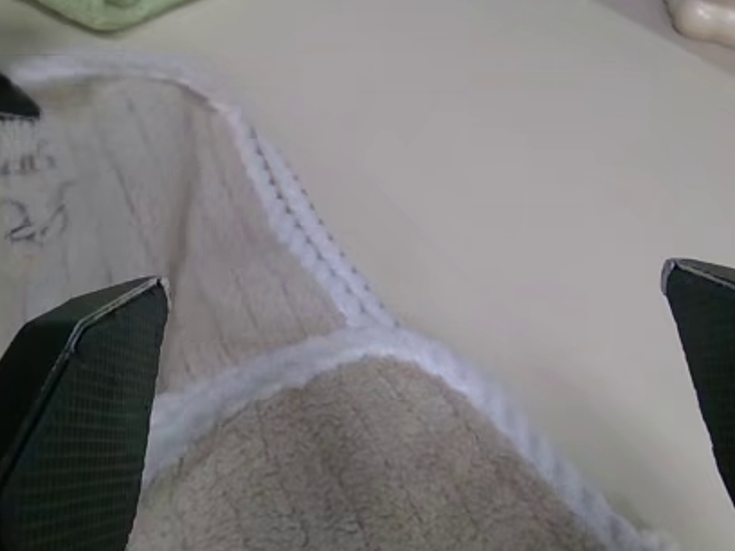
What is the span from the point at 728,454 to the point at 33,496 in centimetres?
7.6

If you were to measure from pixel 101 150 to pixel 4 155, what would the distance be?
35 millimetres

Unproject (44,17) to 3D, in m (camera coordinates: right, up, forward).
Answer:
(-0.171, 0.137, 0.365)

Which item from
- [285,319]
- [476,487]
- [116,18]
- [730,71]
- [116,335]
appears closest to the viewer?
[116,335]

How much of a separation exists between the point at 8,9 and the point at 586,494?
362mm

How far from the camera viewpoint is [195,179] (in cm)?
27.2

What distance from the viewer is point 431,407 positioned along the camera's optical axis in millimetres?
200

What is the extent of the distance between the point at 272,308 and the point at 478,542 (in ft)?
0.315

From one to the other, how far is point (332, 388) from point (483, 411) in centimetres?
4.3

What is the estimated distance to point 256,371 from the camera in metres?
0.204

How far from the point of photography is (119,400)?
8.1 centimetres

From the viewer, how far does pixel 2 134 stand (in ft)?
0.853

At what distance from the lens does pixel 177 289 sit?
226mm

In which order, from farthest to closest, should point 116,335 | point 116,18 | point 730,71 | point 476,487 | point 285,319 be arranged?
point 730,71, point 116,18, point 285,319, point 476,487, point 116,335

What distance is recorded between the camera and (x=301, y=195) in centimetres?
28.1

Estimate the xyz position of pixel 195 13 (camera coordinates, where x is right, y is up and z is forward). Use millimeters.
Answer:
(-100, 152, 405)

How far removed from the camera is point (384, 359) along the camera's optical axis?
0.214 metres

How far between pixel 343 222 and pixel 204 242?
0.055 metres

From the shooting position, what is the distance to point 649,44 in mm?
486

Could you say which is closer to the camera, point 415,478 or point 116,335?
point 116,335

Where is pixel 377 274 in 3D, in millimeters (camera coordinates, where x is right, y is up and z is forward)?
(3, 0, 253)

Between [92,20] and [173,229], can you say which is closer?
[173,229]
